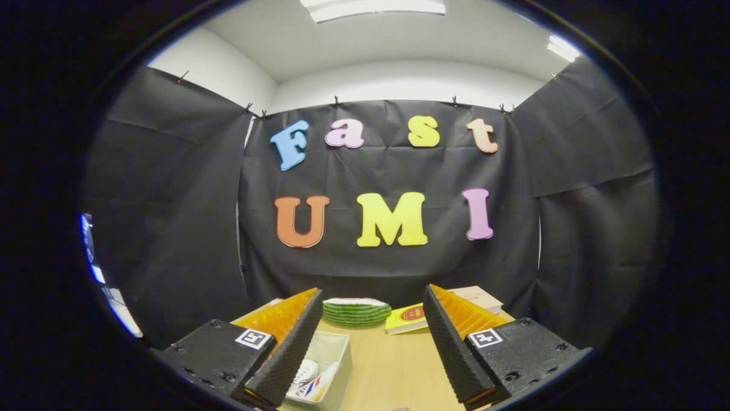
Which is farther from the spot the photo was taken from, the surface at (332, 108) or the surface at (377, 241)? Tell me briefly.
Probably the surface at (332, 108).

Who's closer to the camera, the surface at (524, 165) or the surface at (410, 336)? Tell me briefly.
Closer: the surface at (410, 336)

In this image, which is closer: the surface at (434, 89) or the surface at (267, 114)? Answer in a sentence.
The closer one is the surface at (434, 89).

